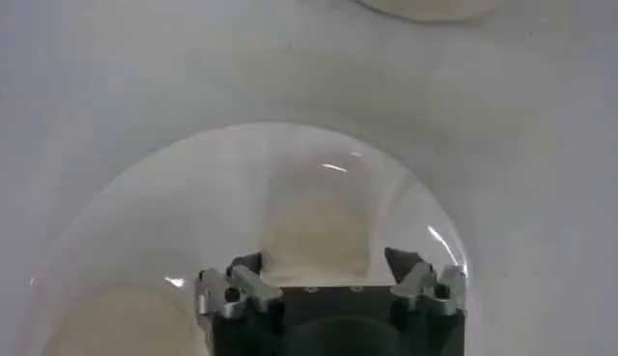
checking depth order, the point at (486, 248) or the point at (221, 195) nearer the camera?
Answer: point at (221, 195)
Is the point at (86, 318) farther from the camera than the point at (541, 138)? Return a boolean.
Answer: false
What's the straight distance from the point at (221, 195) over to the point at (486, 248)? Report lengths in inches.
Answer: 8.9
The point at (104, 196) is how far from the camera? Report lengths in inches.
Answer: 7.9
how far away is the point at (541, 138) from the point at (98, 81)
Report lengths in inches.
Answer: 14.4
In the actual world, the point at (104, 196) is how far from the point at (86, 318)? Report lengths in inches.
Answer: 3.1
